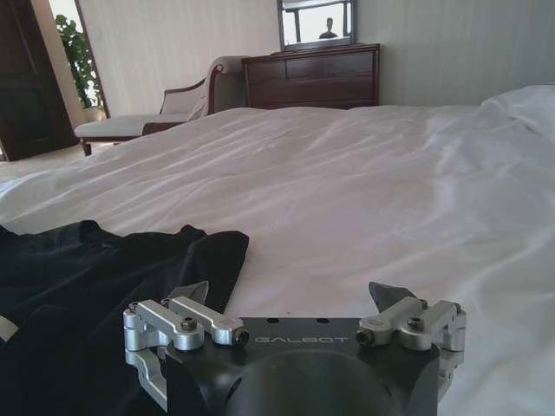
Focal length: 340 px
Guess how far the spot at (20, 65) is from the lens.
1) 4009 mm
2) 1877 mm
1) 4009 mm
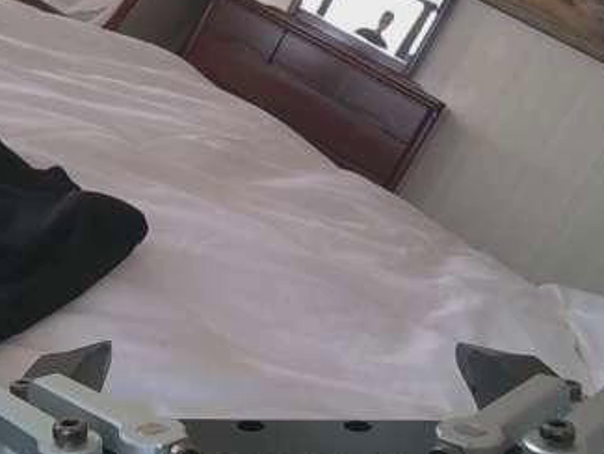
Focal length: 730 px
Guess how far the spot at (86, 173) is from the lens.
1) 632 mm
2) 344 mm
1) 632 mm
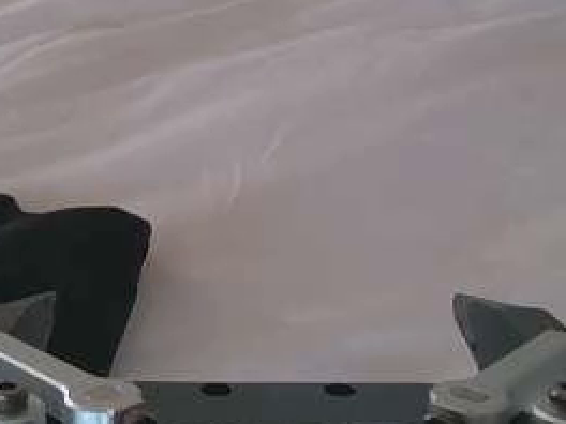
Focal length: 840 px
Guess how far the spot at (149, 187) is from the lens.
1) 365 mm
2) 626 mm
1) 365 mm
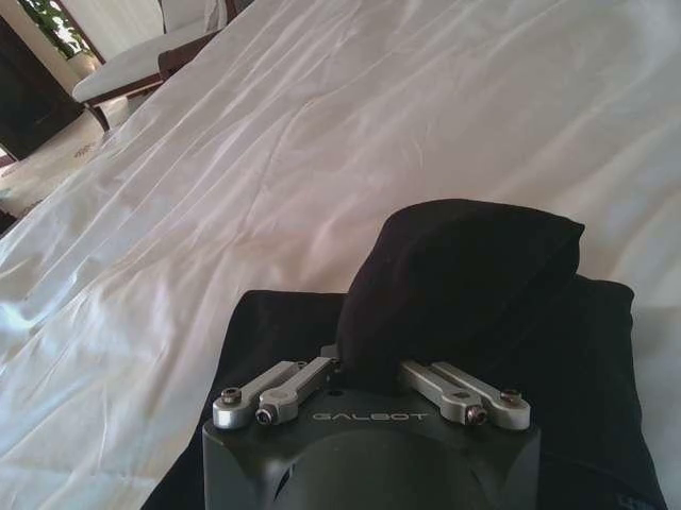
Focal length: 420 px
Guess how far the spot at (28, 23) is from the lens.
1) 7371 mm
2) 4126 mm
2) 4126 mm
